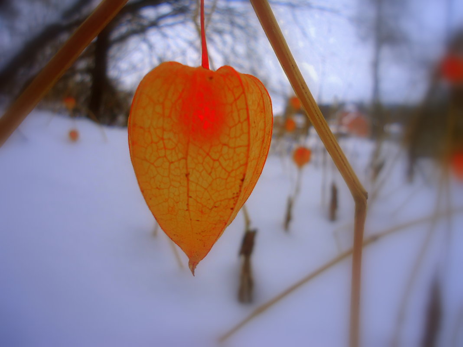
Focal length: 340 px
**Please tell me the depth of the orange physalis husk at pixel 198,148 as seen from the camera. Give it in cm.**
9.0cm, roughly.

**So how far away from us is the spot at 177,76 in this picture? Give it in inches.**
Somewhere near 3.6in.

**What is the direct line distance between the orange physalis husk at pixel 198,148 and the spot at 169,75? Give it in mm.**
Roughly 21mm in a straight line.

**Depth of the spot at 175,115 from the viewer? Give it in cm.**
It's about 9.0cm away.

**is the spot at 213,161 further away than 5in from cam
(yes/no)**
no

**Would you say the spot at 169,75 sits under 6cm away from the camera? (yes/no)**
no

